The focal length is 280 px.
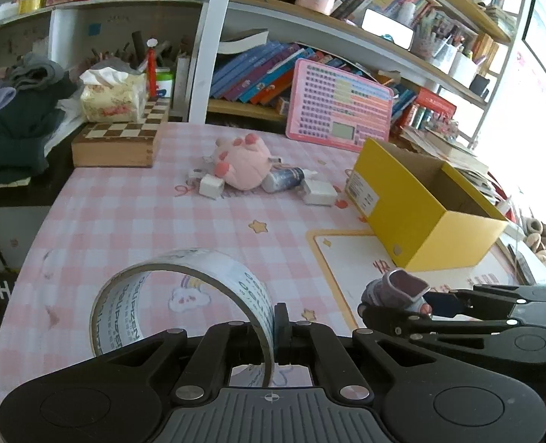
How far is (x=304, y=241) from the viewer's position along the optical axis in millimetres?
376

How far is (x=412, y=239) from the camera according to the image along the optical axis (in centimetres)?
35.8

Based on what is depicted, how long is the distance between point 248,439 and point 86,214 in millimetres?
364

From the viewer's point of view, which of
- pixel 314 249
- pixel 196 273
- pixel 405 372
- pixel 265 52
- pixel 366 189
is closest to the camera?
pixel 405 372

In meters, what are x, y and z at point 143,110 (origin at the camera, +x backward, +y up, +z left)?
(-0.477, 0.222, 0.253)

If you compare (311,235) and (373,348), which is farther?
(311,235)

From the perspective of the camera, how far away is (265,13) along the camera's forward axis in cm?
58.5

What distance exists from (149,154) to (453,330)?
44.7 cm

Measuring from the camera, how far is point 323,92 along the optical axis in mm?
662

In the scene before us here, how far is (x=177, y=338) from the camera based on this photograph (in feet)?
0.274

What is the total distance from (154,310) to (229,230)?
0.148 metres

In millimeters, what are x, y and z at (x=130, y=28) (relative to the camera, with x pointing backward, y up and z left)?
(-630, 610, 435)

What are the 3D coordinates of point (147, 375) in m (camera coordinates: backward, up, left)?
(-0.060, -0.040, 0.033)

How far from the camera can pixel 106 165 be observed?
15.76 inches

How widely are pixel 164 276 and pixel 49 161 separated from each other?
0.998 feet

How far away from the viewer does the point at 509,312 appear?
0.425 ft

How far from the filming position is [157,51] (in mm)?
581

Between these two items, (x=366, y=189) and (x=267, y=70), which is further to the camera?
(x=267, y=70)

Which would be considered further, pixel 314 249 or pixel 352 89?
pixel 352 89

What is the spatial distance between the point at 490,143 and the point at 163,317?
177.2 centimetres

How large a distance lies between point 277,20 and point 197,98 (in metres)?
0.393

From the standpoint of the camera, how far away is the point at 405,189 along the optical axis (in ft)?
1.233

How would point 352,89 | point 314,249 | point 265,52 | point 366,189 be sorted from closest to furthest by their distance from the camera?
point 314,249, point 366,189, point 265,52, point 352,89
